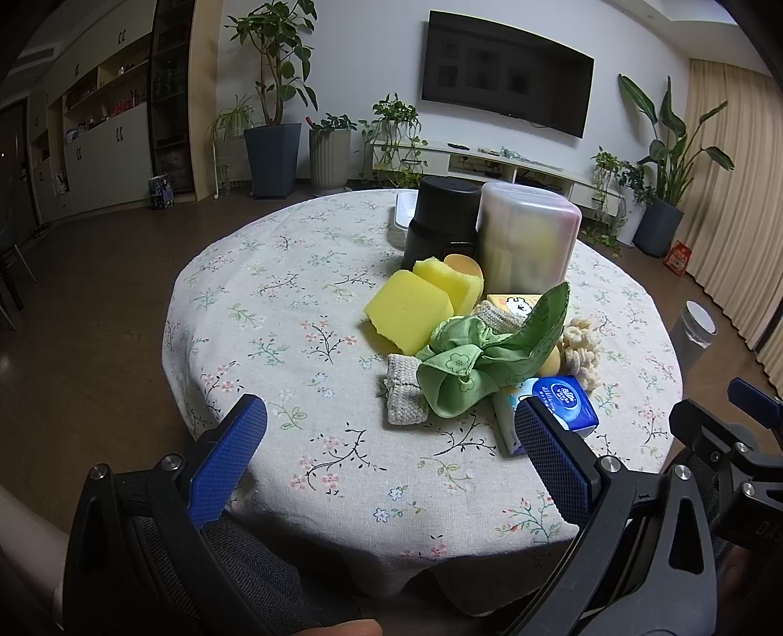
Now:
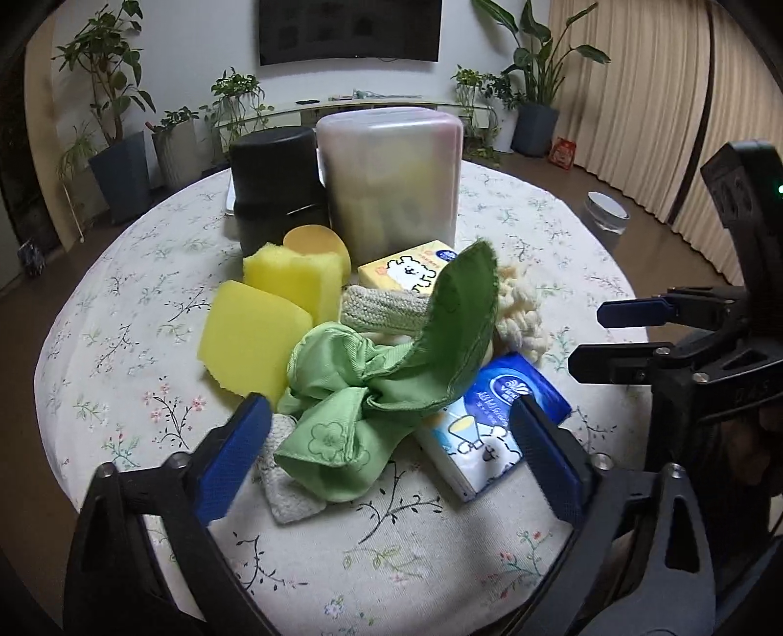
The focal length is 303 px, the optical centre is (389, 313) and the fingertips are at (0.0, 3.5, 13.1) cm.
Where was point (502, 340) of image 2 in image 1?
[567, 363]
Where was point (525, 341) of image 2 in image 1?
[581, 369]
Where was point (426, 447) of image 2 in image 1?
[498, 412]
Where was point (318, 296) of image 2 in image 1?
[462, 300]
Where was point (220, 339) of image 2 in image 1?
[387, 303]
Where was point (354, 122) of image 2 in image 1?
[510, 194]
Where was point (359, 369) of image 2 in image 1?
[482, 340]
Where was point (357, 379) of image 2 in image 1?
[479, 345]
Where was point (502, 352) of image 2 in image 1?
[565, 373]
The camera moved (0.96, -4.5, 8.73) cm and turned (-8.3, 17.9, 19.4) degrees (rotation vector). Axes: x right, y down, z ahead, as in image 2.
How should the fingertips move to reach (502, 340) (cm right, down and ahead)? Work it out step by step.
In image 1: (567, 363)
Lens distortion: noticeable, but triangulation still works here
Without the rotation = (567, 363) rotated by (8.3, -17.9, -19.4) degrees = (456, 276)
Parallax in y = 276 − 340 = -64 px
Pixels from centre = 276 − 313 = -37 px
Depth = (focal length × move down − pixels from centre × move ahead) / parallax = (303 × (-4.5) − (-37) × 8.73) / (-64) = (-1363.5 − (-323.01)) / (-64) = -1040.49 / (-64) = 16.3 cm
Right of the camera ≈ 6.4 cm
Down from the camera ≈ 1.5 cm
Offset = (right, down, depth) − fingertips = (6.4, 1.5, 16.3) − (0.0, 3.5, 13.1) = (6.4, -2.0, 3.2) cm
Would the fingertips close on that exact spot? no
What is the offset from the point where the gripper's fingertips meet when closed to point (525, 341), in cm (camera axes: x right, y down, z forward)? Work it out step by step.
In image 1: (581, 369)
Lens distortion: noticeable, but triangulation still works here
Without the rotation = (581, 369) rotated by (8.3, -17.9, -19.4) degrees = (468, 277)
Parallax in y = 277 − 341 = -64 px
Pixels from centre = 277 − 313 = -36 px
Depth = (focal length × move down − pixels from centre × move ahead) / parallax = (303 × (-4.5) − (-36) × 8.73) / (-64) = (-1363.5 − (-314.28)) / (-64) = -1049.22 / (-64) = 16.4 cm
Right of the camera ≈ 8.0 cm
Down from the camera ≈ 1.7 cm
Offset = (right, down, depth) − fingertips = (8.0, 1.7, 16.4) − (0.0, 3.5, 13.1) = (8.0, -1.8, 3.3) cm
Would the fingertips close on that exact spot? no
